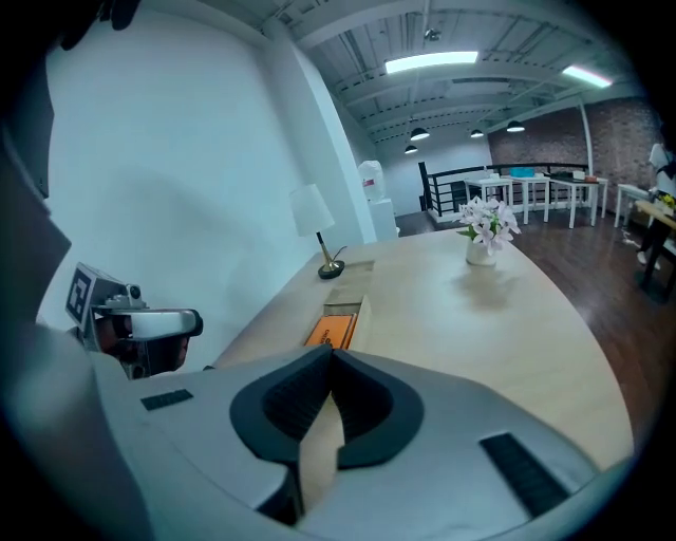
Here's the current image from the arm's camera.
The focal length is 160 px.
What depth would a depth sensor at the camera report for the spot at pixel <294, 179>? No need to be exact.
The image puts the spot at pixel <294, 179> at a depth of 92 centimeters.

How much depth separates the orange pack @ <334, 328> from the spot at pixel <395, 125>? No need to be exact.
Seen from the camera, the spot at pixel <395, 125> lies further off than the orange pack @ <334, 328> by about 337 centimeters.

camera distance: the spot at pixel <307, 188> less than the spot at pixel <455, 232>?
Yes.

